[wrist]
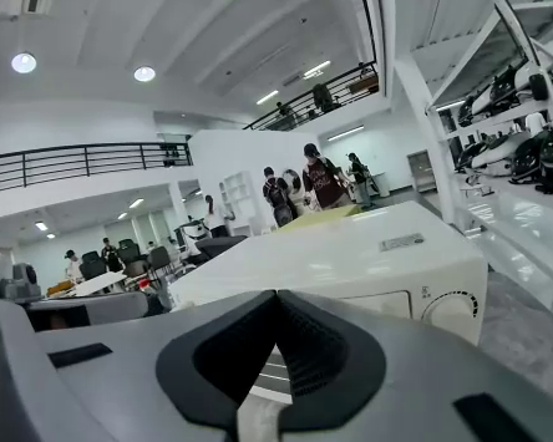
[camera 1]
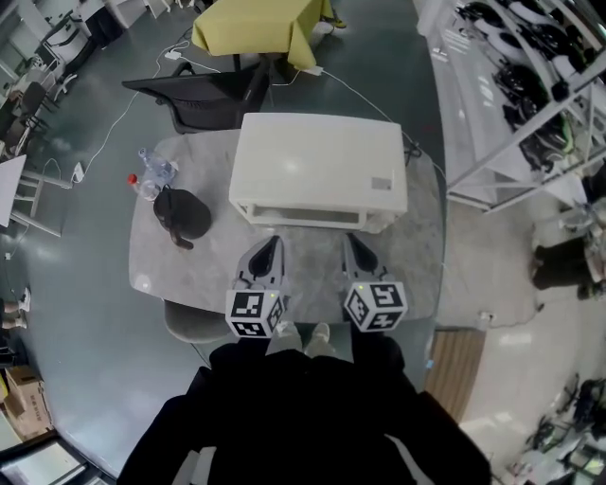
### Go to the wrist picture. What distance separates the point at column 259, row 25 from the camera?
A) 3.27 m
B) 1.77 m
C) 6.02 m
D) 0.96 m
A)

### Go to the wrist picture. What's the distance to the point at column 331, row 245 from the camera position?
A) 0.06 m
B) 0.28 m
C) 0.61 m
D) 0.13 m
B)

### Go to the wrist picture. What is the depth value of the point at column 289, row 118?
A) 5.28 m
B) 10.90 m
A)

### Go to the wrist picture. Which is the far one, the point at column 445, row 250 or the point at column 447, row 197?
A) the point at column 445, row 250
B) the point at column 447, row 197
B)

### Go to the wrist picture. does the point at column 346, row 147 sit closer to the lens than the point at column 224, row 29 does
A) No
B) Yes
A)

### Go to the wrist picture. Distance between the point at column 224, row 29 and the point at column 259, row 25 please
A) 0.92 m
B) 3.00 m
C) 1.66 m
A)

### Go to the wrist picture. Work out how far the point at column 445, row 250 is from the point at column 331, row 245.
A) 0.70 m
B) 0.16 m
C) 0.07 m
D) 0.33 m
B)

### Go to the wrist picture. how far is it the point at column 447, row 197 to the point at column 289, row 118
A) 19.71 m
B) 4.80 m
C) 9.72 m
B)

